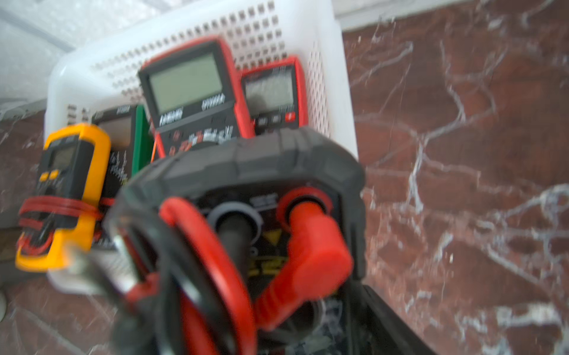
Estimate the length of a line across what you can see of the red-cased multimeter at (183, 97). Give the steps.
Physical span ≈ 8.5 cm
Endpoints: (147, 106), (239, 84)
Span in pixels = √((239 − 147)² + (106 − 84)²) = 95 px
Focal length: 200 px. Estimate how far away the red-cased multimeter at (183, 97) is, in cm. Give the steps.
Distance = focal length × physical span ÷ span in pixels = 200 × 8.5 ÷ 95 = 17.9 cm
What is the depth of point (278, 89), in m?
0.23
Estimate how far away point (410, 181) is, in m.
0.24
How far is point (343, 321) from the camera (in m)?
0.07
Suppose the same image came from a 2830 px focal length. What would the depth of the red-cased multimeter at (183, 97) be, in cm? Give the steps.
Distance = focal length × physical span ÷ span in pixels = 2830 × 8.5 ÷ 95 = 253.2 cm
